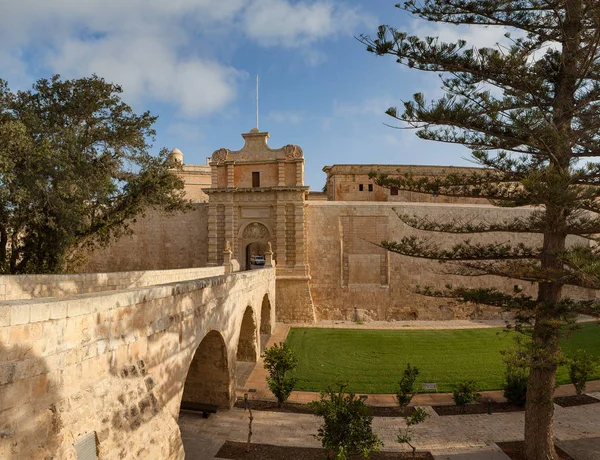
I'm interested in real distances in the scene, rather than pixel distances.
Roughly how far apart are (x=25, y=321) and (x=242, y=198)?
1736cm

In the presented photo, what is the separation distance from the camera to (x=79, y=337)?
3.49 metres

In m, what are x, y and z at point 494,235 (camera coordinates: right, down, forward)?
(10.90, 0.31, 21.97)

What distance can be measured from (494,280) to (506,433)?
14761mm

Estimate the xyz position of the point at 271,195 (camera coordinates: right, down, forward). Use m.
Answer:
(-1.44, -1.75, 19.88)

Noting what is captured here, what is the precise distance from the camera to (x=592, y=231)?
21.8 ft

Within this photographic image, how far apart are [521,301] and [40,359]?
720cm

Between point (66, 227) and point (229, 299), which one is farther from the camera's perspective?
point (66, 227)

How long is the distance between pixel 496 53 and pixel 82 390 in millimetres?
7320

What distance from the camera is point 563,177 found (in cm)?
580

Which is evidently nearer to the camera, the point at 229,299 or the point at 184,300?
the point at 184,300

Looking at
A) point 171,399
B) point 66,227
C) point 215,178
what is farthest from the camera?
point 215,178

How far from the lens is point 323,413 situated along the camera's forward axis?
259 inches

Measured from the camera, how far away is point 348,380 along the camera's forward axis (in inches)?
454

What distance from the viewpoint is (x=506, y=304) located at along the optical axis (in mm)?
7219

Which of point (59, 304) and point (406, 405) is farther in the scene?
point (406, 405)

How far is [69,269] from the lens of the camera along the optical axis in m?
15.2

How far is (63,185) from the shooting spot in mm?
11500

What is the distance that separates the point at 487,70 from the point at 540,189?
8.29 ft

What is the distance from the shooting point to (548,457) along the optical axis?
6.91 metres

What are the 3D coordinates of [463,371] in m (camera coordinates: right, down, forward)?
(5.18, 4.48, 12.41)

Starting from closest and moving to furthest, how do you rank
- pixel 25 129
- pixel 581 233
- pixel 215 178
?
pixel 581 233, pixel 25 129, pixel 215 178

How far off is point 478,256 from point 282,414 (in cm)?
568
